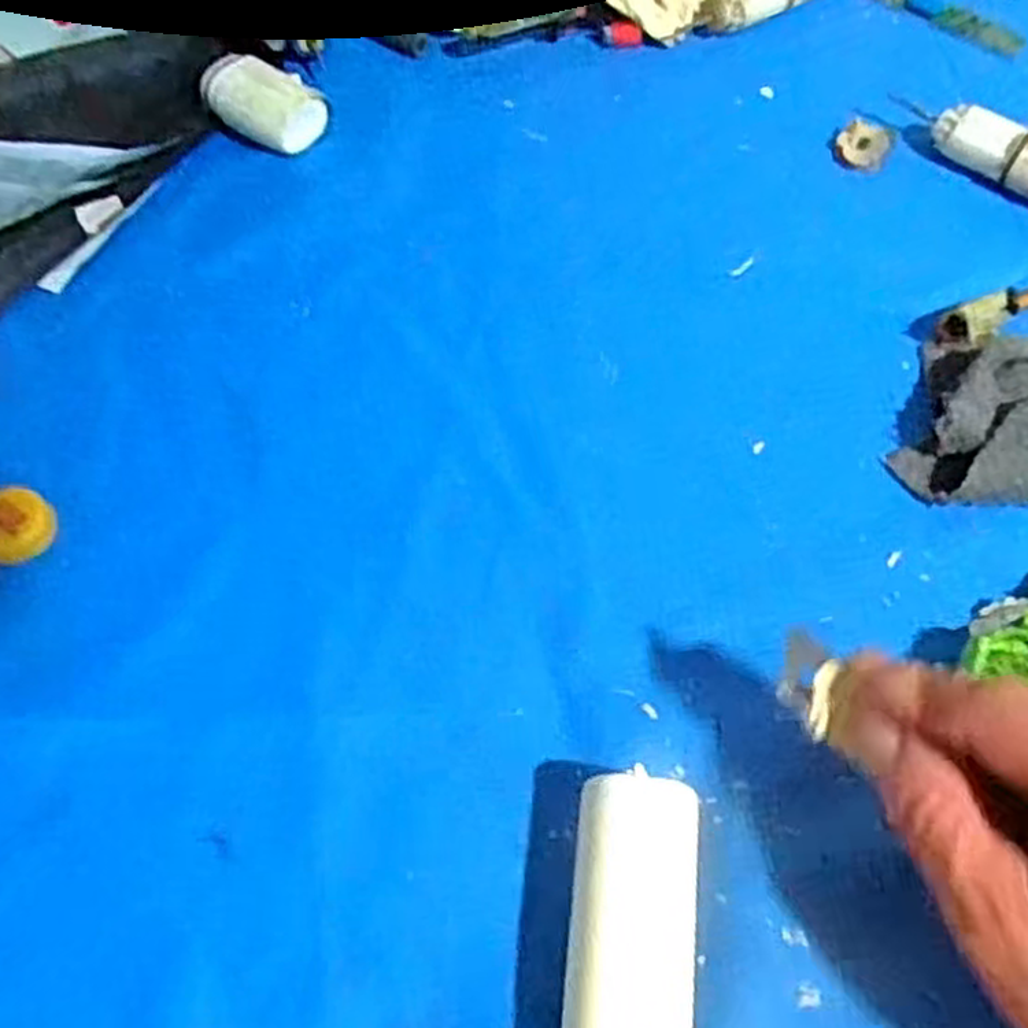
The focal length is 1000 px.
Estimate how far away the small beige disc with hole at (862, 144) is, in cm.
46.6
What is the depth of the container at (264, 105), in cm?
48.1
